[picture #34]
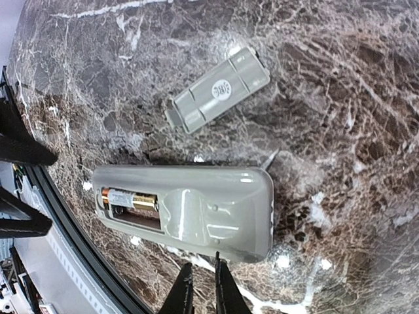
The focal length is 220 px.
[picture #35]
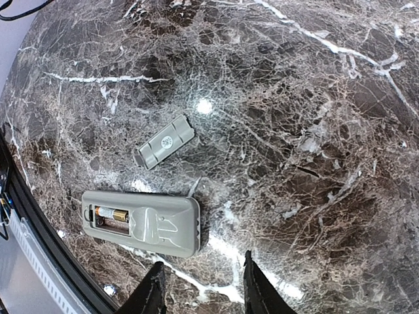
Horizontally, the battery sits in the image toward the left.
